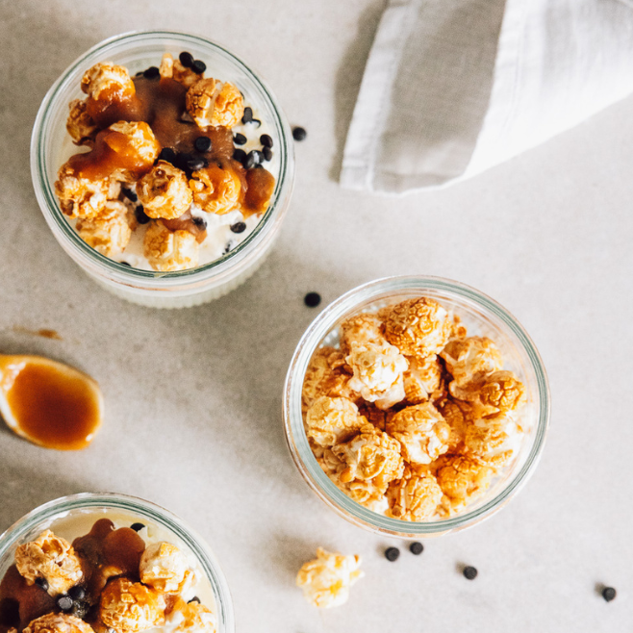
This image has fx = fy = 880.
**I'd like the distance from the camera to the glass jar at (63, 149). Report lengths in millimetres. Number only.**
305

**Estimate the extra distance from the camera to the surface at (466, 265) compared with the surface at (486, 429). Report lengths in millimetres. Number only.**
54

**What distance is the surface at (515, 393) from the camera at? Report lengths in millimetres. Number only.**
287

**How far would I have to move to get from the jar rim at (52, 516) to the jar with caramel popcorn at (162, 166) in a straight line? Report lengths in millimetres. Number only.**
122

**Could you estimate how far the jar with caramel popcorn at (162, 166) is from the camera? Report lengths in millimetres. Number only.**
273

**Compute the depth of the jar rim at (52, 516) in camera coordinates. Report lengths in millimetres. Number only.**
300

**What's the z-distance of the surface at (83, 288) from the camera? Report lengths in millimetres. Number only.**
335

